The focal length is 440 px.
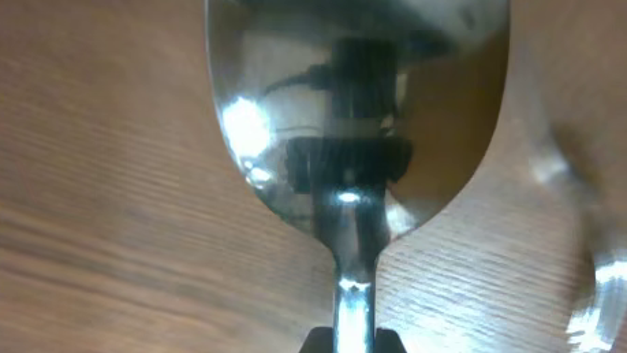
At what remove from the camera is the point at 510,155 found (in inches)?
5.51

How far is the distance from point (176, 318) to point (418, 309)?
95 mm

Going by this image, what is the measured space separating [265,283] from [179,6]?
0.325 ft

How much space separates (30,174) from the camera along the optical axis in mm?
166

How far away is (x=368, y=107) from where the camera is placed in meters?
0.085

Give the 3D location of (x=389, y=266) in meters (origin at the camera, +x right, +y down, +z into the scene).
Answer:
(0.028, 0.032, 0.158)

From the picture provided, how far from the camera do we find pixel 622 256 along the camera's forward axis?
14.6 cm

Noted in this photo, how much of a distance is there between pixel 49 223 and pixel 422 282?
0.458 feet

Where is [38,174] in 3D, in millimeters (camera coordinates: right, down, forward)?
(-97, -1, 165)

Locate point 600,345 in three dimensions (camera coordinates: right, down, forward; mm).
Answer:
(109, 64, 158)

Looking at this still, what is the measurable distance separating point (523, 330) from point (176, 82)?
0.152 metres

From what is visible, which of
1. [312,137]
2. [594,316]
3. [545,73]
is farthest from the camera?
[594,316]

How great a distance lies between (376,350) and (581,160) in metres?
0.103

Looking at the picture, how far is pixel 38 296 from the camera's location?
7.21 inches

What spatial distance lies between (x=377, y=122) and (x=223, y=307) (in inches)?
4.59

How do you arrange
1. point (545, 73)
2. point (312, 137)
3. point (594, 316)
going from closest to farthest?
1. point (312, 137)
2. point (545, 73)
3. point (594, 316)

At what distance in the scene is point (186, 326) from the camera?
0.587 ft

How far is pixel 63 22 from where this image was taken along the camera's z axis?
0.481 feet

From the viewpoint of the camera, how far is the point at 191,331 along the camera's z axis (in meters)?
0.180

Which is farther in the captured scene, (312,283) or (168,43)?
(312,283)

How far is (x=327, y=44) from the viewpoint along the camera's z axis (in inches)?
3.27

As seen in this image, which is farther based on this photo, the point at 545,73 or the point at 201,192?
the point at 201,192

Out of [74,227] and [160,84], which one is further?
[74,227]
